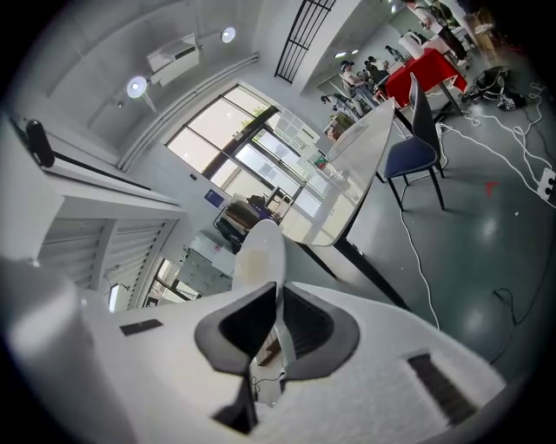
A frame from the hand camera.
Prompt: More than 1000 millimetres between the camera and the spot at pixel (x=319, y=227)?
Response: no

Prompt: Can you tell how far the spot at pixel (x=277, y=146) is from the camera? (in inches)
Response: 162.1 inches

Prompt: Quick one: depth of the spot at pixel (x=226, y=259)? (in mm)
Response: 2878 millimetres

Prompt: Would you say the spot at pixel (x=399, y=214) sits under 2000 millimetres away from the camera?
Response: yes

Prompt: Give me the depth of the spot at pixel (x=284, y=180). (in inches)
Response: 163.2 inches

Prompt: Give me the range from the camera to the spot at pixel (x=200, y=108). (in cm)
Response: 330.0 centimetres

